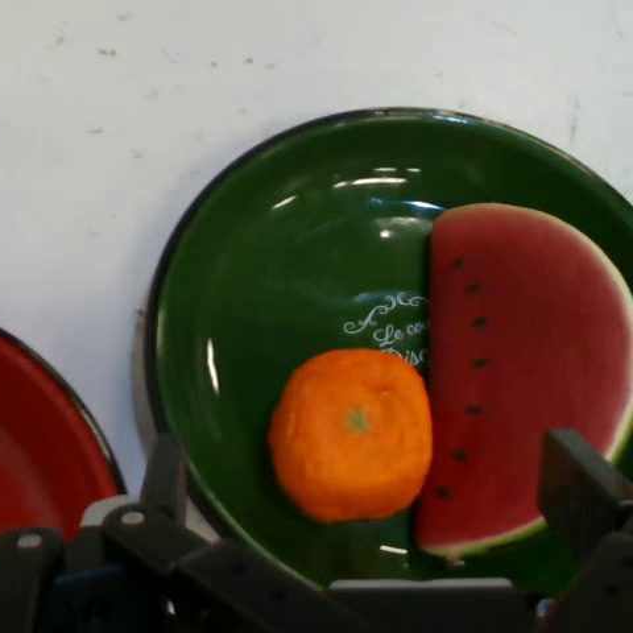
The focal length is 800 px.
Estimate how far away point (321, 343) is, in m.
0.345
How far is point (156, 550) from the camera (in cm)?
11.9
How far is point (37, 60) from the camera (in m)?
0.410
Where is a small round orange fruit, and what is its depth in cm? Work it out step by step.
Location: (352, 434)
Edges: (342, 350), (357, 520)
Size in the image = √((357 − 342)² + (520 − 350)²) = 171 px
Physical size ≈ 6.2 cm
Distance = focal length × physical size ÷ size in the image = 800 × 6.2 ÷ 171 = 29.0 cm
